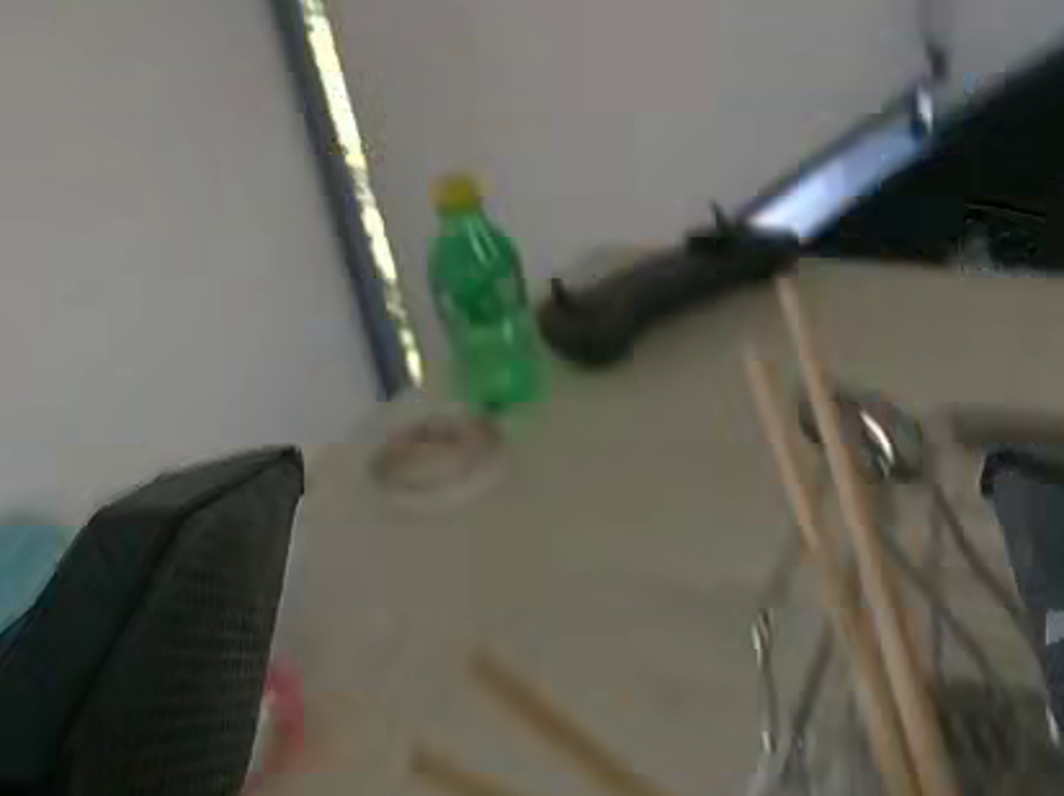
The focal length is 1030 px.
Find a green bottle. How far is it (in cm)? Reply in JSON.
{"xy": [475, 266], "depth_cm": 65.6}
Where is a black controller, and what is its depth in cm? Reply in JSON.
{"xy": [593, 323], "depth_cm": 72.1}
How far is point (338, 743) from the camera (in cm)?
44.8
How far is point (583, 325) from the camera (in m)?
0.721
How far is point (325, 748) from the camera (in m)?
0.446
